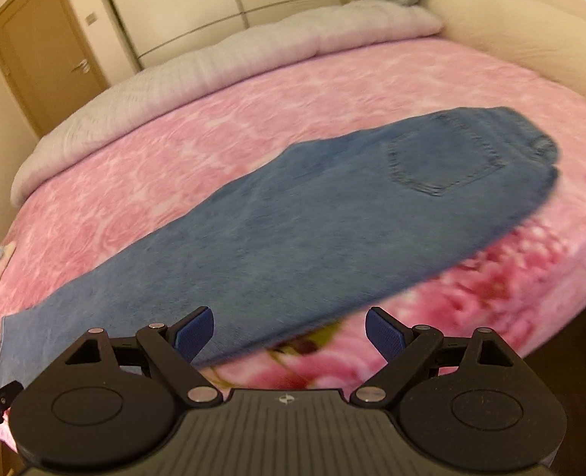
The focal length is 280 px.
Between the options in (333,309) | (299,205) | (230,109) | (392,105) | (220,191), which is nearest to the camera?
(333,309)

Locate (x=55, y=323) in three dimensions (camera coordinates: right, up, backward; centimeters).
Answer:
(-34.3, -12.1, -28.9)

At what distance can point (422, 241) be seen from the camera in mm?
237

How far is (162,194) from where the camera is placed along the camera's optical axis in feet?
1.55

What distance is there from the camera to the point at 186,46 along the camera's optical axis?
1720 millimetres

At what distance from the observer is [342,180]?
0.32 metres

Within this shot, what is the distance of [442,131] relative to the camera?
1.004ft

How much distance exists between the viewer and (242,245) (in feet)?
0.96

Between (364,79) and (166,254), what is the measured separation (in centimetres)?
62.9

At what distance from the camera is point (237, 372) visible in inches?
8.57

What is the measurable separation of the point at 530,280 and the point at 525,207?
7.7 centimetres

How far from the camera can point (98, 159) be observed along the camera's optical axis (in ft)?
2.59

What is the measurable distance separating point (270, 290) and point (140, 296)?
15.8 centimetres

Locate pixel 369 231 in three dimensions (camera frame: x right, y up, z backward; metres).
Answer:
(0.073, 0.006, -0.263)

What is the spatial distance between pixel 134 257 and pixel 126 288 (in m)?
0.05

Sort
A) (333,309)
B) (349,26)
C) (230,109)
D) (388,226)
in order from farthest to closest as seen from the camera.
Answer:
(349,26), (230,109), (388,226), (333,309)

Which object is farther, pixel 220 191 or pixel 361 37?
pixel 361 37

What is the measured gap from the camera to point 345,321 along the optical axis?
22.5 centimetres

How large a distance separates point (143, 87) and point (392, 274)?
1.08 meters

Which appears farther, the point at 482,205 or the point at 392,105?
the point at 392,105

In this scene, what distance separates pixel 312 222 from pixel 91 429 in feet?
0.88

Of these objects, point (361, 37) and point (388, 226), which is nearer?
point (388, 226)

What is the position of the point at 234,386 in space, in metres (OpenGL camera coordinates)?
(-0.049, -0.124, -0.211)
